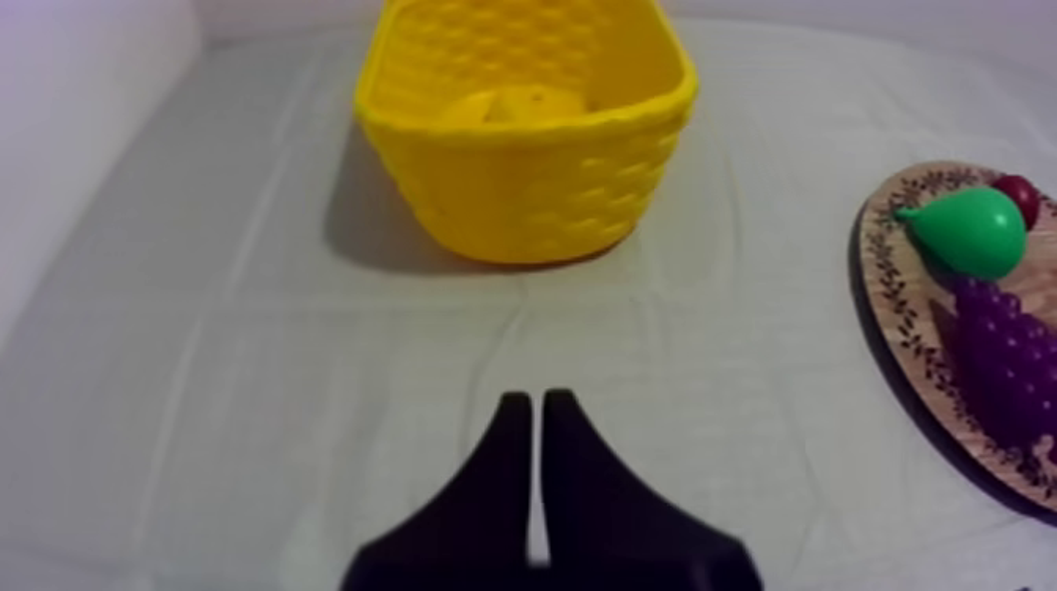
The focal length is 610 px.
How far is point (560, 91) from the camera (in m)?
0.49
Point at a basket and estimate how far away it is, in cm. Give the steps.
Position in the image: (535, 197)
Edges: (364, 132), (680, 132)
Size in pixels = 680 − 364 = 316 px
Real size ≈ 17.0 cm
Distance from the camera = focal length × real size / size in pixels = 610 × 17.0 / 316 = 32.8 cm
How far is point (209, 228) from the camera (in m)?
0.42
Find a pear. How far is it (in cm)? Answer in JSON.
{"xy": [975, 230], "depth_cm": 32.7}
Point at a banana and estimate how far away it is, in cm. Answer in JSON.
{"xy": [513, 106], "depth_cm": 47.9}
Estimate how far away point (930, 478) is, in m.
0.27
